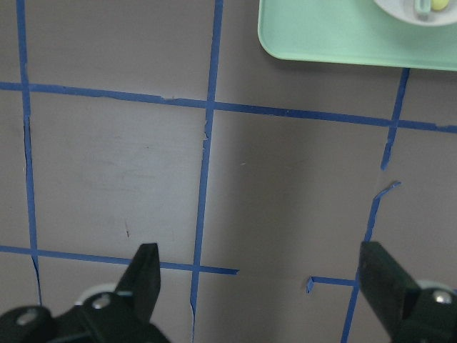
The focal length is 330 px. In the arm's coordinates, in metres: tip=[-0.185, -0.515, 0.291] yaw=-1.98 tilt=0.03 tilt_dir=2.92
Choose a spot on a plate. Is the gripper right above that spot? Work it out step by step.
Plate: at (441, 17)
Spot straight below the gripper: (246, 148)
Gap right in the picture ≈ 0.231 m
Gap up in the picture ≈ 0.154 m
Picture right, in the arm's axes = (cos(yaw), sin(yaw)) = (cos(-1.98), sin(-1.98)) = (-0.398, -0.917)
Picture up, in the arm's axes = (-sin(yaw), cos(yaw)) = (0.917, -0.398)
Move = gap right × picture right + gap up × picture up = 0.231 × (-0.398, -0.917) + 0.154 × (0.917, -0.398) = (0.049, -0.273) m
Goal = tip + move = (-0.185, -0.515) + (0.049, -0.273) = (-0.136, -0.788) m
Distance to move = √(0.049² + (-0.273)²) = 0.277 m
Lined up (within 0.02 m)? 0.277 ≥ 0.02, so no
